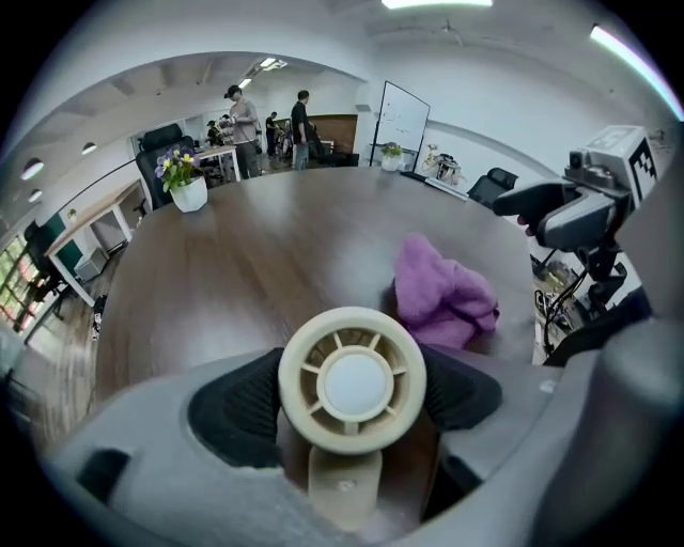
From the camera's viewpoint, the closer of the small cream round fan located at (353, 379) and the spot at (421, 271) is the small cream round fan located at (353, 379).
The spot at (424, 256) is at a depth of 15.0 centimeters.
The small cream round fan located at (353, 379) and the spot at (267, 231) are 26.0 centimeters apart.
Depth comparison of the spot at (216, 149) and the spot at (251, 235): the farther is the spot at (216, 149).
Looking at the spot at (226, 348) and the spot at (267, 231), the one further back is the spot at (267, 231).
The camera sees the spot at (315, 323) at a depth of 7.4 centimeters.
